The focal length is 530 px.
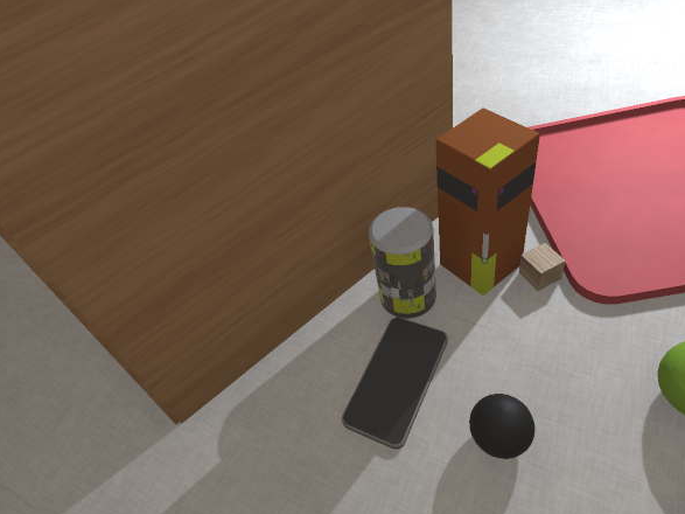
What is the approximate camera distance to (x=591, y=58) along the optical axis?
89.5 centimetres

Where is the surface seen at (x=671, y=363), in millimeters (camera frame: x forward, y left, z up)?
(486, -290, -94)

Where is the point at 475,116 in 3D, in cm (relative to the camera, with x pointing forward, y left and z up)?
(53.4, -13.1, 14.0)

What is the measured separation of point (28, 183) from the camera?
33.9 cm

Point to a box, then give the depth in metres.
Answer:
(484,196), 0.512 metres

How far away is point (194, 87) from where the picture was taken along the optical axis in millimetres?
384

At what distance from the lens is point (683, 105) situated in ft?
2.55

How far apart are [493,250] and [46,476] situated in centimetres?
53.8

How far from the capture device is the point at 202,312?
509 millimetres

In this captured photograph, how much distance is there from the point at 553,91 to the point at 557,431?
560 mm

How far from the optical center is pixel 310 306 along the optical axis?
0.63m

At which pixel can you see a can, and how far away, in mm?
[404,261], 538 mm

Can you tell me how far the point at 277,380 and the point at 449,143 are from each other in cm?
31.3

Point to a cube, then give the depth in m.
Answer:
(542,266), 0.598 m

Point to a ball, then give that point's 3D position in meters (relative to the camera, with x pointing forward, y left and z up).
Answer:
(502, 425), at (0.469, -0.137, -0.146)

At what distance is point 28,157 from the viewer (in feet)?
1.08

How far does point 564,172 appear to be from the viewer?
730 mm
